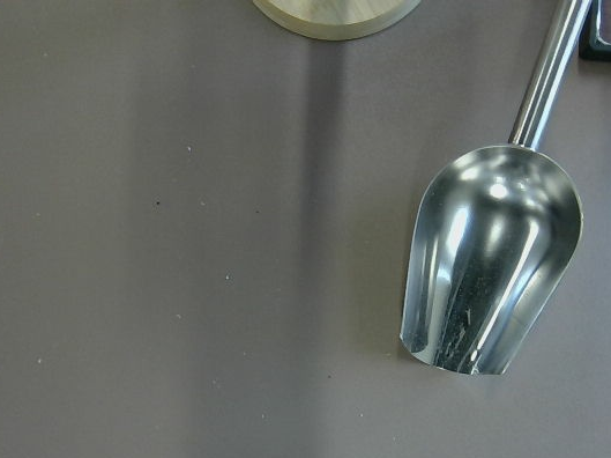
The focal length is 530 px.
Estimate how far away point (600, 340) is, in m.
0.35
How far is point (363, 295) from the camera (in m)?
0.36
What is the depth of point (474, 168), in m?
0.32
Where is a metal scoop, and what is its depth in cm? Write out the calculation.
Location: (499, 224)
Edge pixels: (459, 157), (581, 218)
Apparent size = sqrt((581 - 459)**2 + (218 - 157)**2) = 136 px
True size ~ 8.0 cm
Depth = focal length * true size / apparent size = 530 * 8.0 / 136 = 31.2 cm
